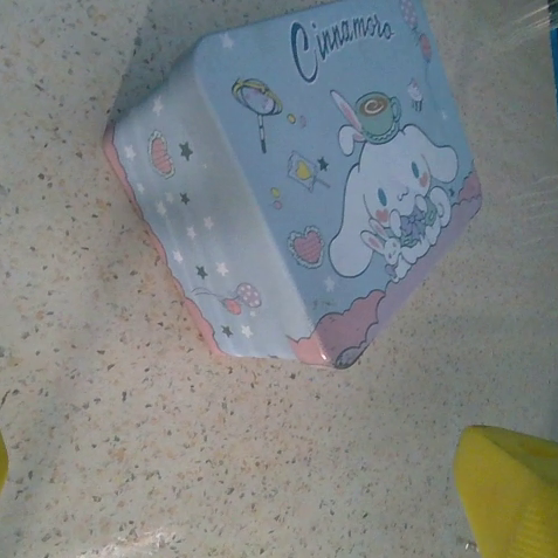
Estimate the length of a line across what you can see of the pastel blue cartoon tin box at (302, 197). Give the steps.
Actual size ≈ 12.7 cm
Opposite edges: (247, 27), (356, 359)
Apparent size = √((356 − 247)² + (359 − 27)²) = 349 px
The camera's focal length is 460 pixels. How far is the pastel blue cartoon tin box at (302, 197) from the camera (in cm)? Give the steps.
Distance = focal length × actual size / apparent size = 460 × 12.7 / 349 = 16.7 cm
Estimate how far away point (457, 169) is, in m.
0.246
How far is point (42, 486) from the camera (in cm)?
17.2
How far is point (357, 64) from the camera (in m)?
0.195
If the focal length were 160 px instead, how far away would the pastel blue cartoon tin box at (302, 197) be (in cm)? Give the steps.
Distance = focal length × actual size / apparent size = 160 × 12.7 / 349 = 5.8 cm
